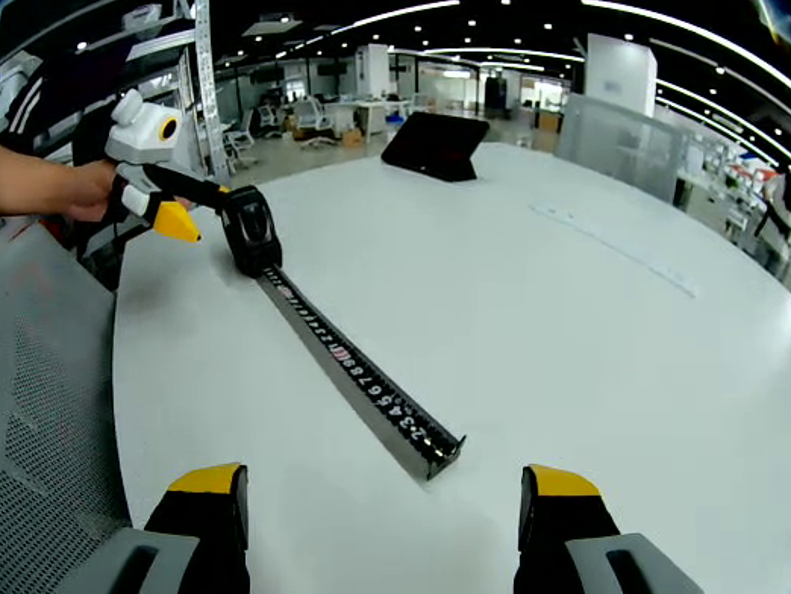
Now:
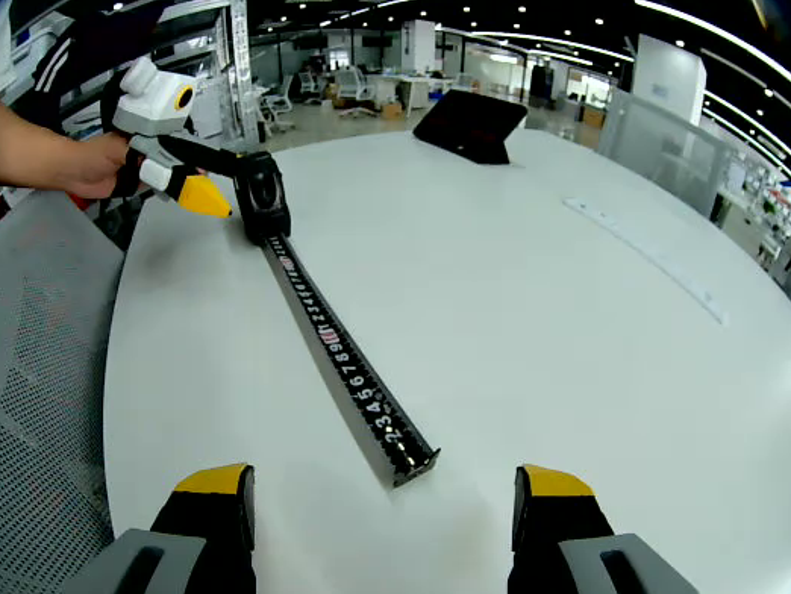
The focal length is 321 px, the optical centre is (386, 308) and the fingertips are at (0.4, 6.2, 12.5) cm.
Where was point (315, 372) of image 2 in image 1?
[332, 387]
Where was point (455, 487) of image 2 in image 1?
[471, 481]
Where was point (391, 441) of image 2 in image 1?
[418, 438]
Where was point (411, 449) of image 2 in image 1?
[437, 443]
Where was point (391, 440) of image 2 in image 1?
[418, 437]
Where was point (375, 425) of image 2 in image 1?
[400, 426]
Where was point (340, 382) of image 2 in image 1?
[359, 393]
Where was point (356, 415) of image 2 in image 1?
[381, 421]
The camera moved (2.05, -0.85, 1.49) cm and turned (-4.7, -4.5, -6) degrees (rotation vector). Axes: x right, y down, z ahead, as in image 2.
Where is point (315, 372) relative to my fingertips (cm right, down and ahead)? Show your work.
Same point in image 1: (332, 387)
Lens distortion: small
Without the rotation = (332, 387) rotated by (4.7, 4.5, 6) degrees = (352, 354)
Shift in x = 352 − 315 = 37 px
Pixels from centre = 352 − 386 = -34 px
Depth = (focal length × move right − pixels from centre × move ahead) / shift = (321 × 2.05 − (-34) × 1.49) / 37 = (658.05 − (-50.66)) / 37 = 708.71 / 37 = 19.2 cm
Right of the camera = (x − centre x) × depth / focal length = (315 − 386) × 19.2 / 321 = -4.2 cm
Down from the camera = (y − centre y) × depth / focal length = (372 − 308) × 19.2 / 321 = 3.8 cm
From the fingertips = (right, down, depth) − fingertips = (-4.2, 3.8, 19.2) − (0.4, 6.2, 12.5) = (-4.6, -2.4, 6.7) cm
Would the fingertips close on that exact spot? no
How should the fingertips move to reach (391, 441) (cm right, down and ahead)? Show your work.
Same point in image 1: (418, 438)
Lens distortion: small
Without the rotation = (418, 438) rotated by (4.7, 4.5, 6) degrees = (430, 413)
Shift in x = 430 − 391 = 39 px
Pixels from centre = 430 − 386 = 44 px
Depth = (focal length × move right − pixels from centre × move ahead) / shift = (321 × 2.05 − 44 × 1.49) / 39 = (658.05 − 65.56) / 39 = 592.49 / 39 = 15.2 cm
Right of the camera ≈ 0.3 cm
Down from the camera ≈ 6.7 cm
From the fingertips = (right, down, depth) − fingertips = (0.3, 6.7, 15.2) − (0.4, 6.2, 12.5) = (-0.1, 0.5, 2.7) cm
Would the fingertips close on that exact spot? no
